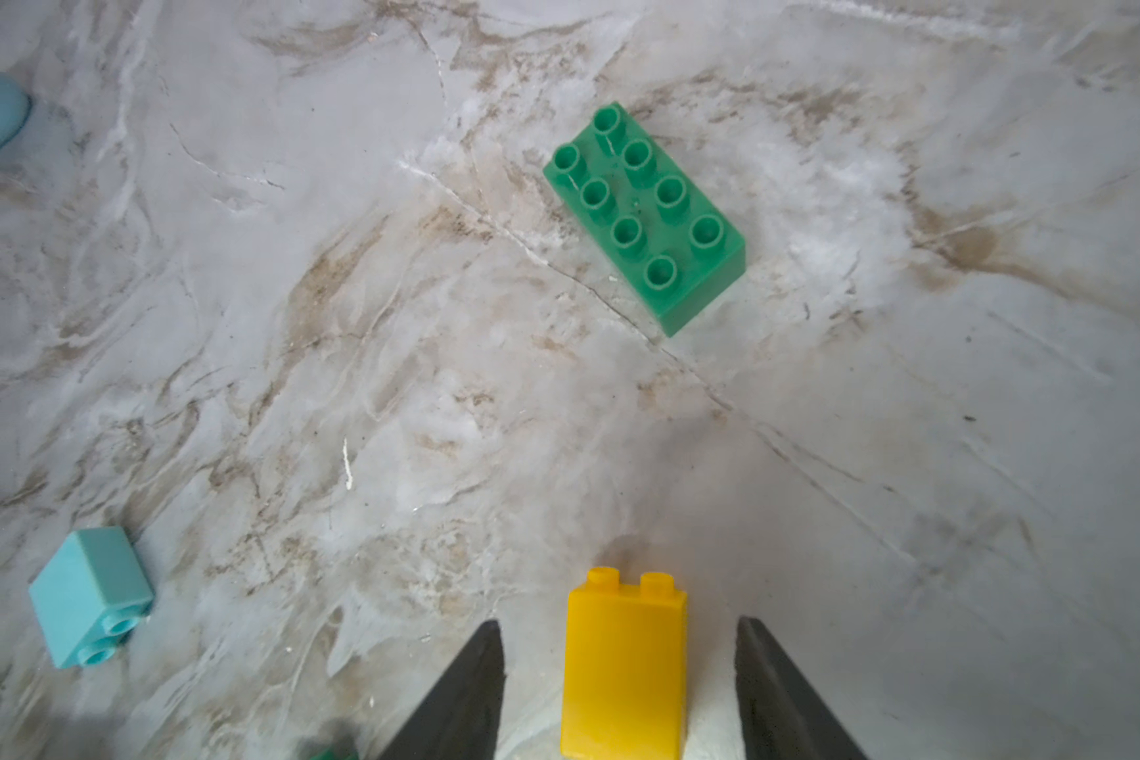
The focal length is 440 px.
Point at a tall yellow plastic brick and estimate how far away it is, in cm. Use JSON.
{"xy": [624, 708], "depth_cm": 11.4}
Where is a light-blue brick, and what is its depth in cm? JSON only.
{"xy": [107, 601], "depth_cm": 17.0}
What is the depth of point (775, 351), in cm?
13.4
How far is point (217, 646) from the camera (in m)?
0.171
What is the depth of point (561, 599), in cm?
13.9
